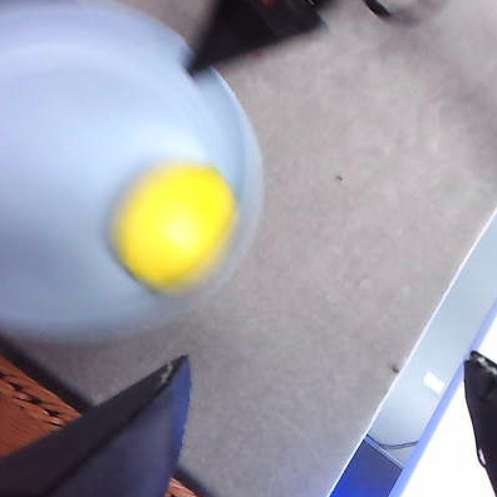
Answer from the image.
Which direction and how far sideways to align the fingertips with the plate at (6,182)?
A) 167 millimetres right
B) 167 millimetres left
B
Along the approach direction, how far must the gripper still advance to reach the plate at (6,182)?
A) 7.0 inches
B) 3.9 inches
A
